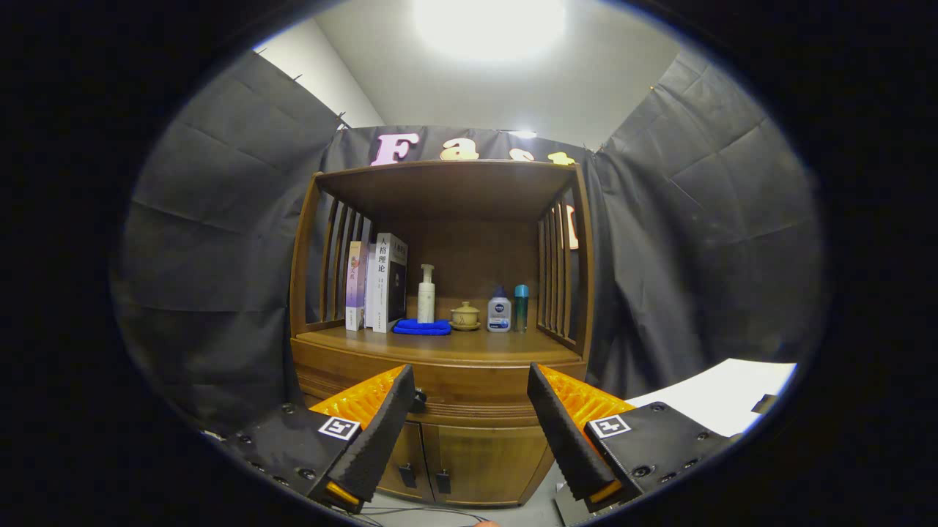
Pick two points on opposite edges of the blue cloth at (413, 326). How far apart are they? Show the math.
Physical span ~ 13.7 cm
Edges: (393, 326), (450, 327)
Span in the image = sqrt((450 - 393)**2 + (327 - 326)**2) = 57 px
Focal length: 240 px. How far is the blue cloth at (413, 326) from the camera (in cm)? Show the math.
Depth = focal length * physical span / span in the image = 240 * 13.7 / 57 = 57.7 cm
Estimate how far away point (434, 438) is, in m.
0.333
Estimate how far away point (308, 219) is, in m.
0.400
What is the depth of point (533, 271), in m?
0.719
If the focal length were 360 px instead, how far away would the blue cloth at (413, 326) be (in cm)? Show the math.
Depth = focal length * physical span / span in the image = 360 * 13.7 / 57 = 86.5 cm
